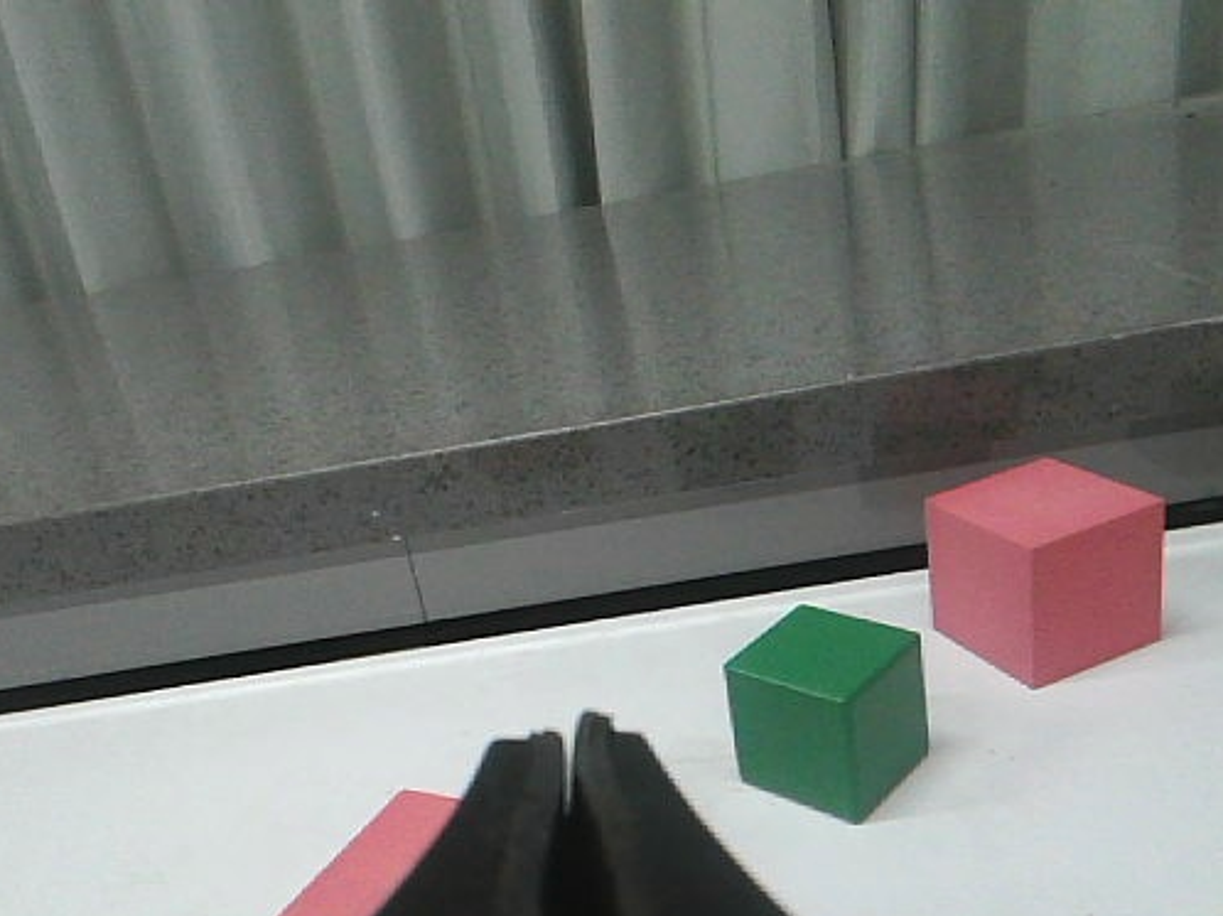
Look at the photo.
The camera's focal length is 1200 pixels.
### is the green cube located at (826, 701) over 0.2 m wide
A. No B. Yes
A. No

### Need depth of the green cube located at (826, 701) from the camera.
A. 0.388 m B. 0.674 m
A. 0.388 m

